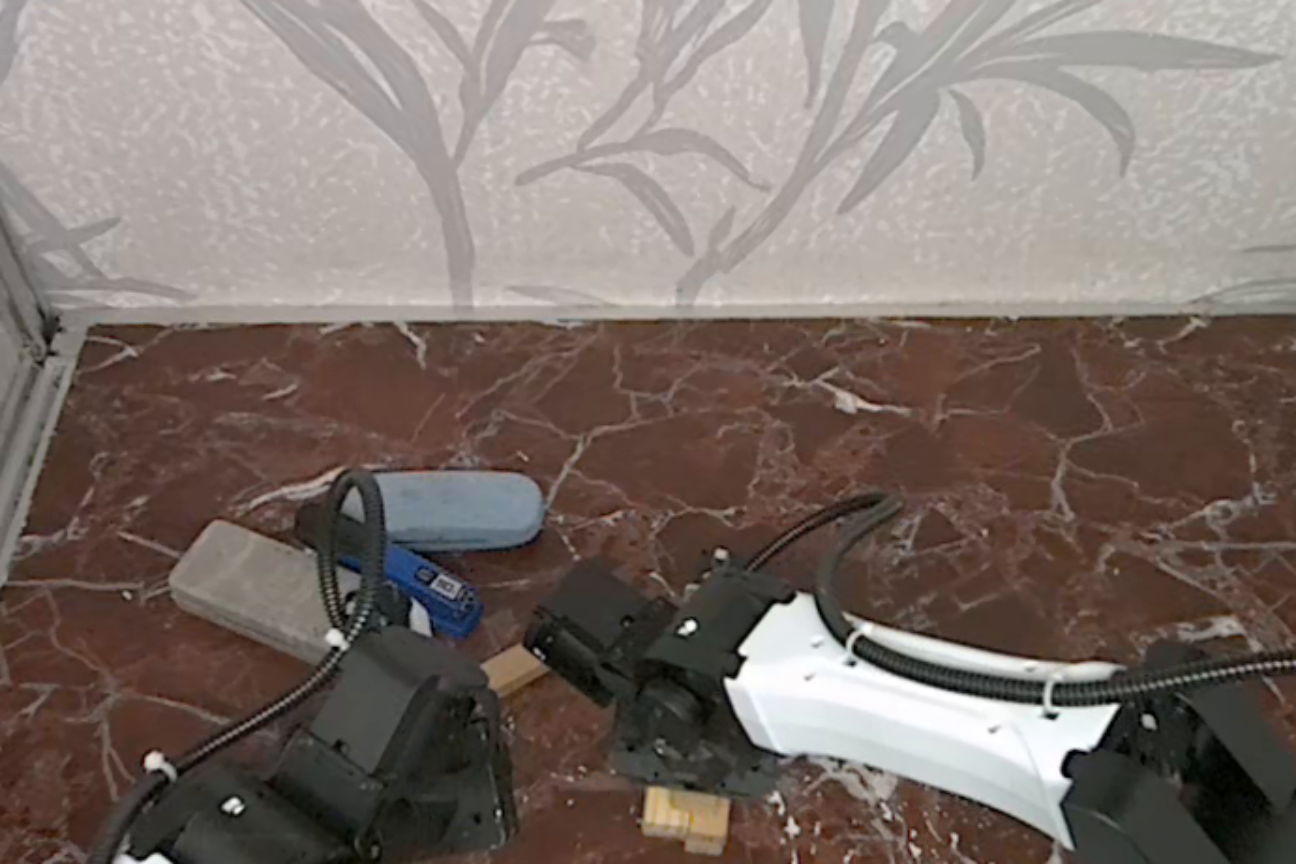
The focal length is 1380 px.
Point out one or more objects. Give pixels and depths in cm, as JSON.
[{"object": "blue stapler", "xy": [340, 536], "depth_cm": 103.9}]
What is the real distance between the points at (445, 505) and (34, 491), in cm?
34.5
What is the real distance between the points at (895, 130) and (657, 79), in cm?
20.4
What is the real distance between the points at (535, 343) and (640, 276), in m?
0.12
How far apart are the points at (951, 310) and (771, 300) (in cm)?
16.6
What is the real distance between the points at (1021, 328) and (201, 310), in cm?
75.0
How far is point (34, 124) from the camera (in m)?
1.12
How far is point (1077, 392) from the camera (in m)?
1.19
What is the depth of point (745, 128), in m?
1.14
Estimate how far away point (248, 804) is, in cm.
58.0
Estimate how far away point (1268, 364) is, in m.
1.21
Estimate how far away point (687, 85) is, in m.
1.11
